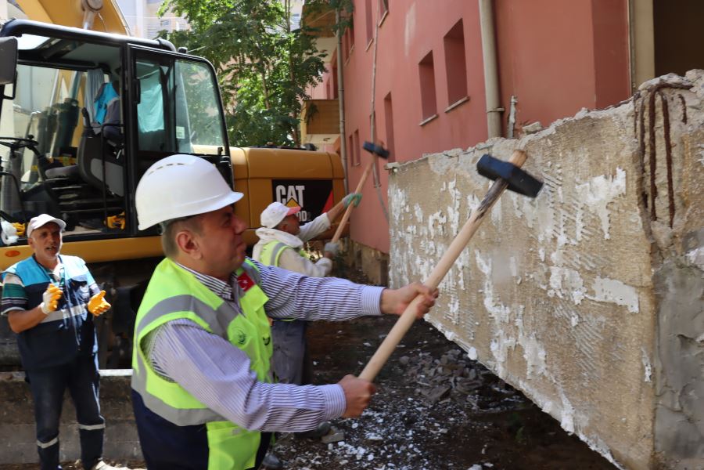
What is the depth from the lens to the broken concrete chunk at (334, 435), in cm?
450.4
